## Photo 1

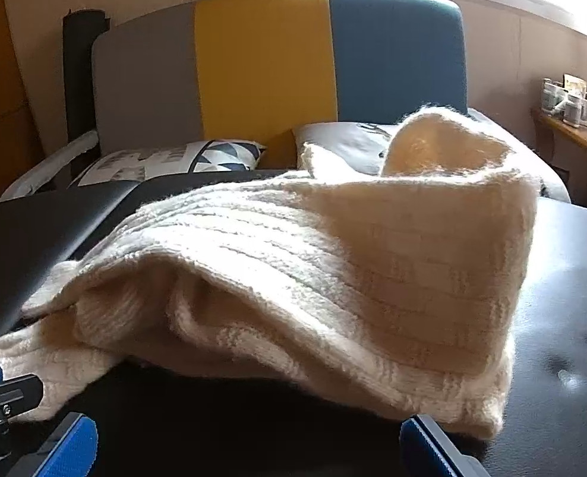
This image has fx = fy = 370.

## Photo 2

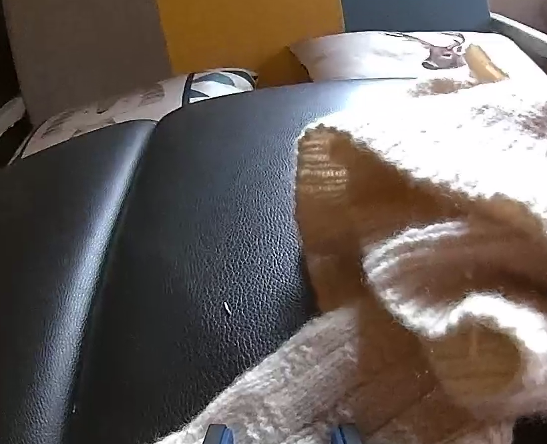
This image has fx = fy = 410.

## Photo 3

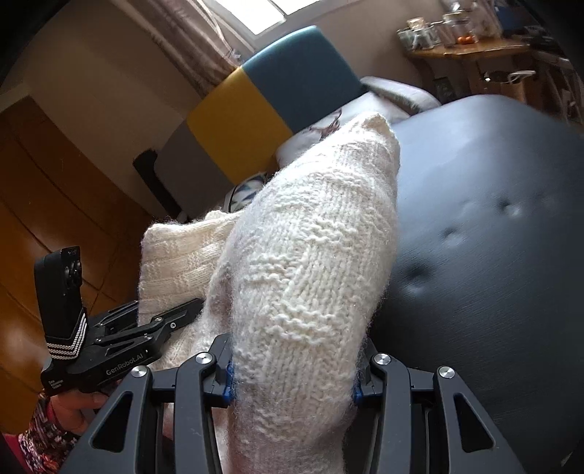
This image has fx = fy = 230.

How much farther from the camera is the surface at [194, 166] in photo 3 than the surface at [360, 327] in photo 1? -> 79.5 cm
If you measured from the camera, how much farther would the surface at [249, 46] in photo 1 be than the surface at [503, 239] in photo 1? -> around 79.1 cm
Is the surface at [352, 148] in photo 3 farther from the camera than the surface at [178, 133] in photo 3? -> no
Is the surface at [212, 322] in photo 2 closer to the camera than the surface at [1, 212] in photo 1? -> yes
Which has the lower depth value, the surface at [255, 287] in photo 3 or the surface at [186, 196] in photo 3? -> the surface at [255, 287] in photo 3
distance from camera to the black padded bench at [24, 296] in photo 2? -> around 22.8 cm
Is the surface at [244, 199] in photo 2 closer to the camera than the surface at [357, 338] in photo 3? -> no
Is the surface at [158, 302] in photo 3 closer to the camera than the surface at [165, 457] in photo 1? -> yes
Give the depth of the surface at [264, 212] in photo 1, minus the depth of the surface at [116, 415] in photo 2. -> 9.1 cm
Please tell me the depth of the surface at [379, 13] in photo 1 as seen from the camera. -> around 88.0 cm
